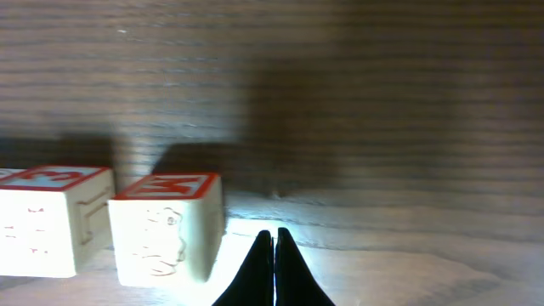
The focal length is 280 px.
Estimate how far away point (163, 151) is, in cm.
11.2
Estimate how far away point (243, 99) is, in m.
0.107
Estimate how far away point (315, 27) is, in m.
0.102
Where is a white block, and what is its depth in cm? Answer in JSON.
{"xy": [55, 232], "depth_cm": 8.8}
